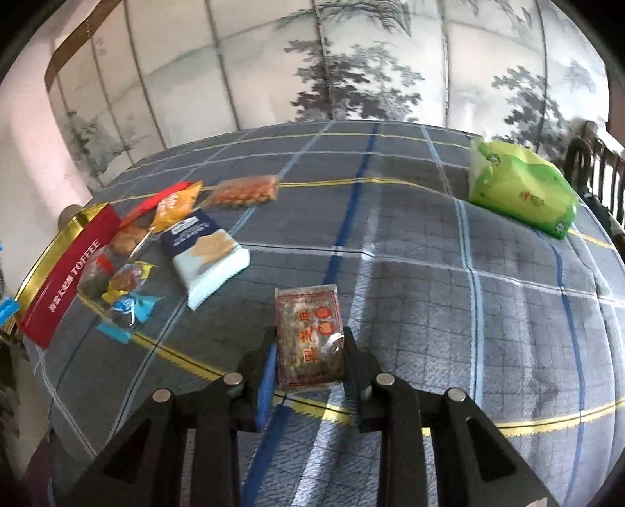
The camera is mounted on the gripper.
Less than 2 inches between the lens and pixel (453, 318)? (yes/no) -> No
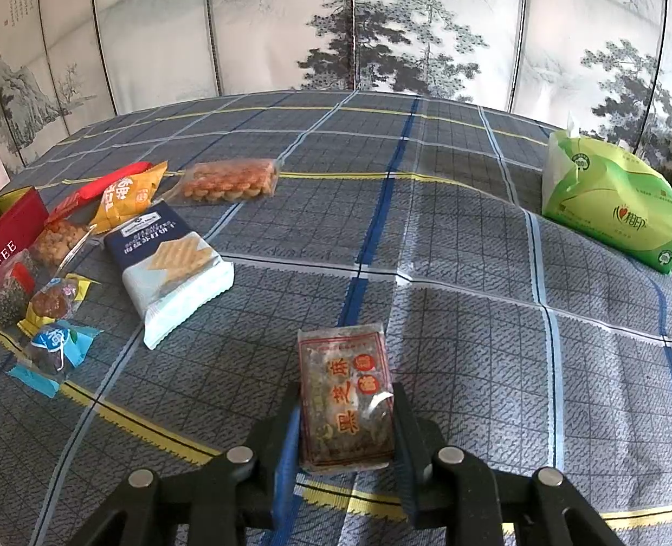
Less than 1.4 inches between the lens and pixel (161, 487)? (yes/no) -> No
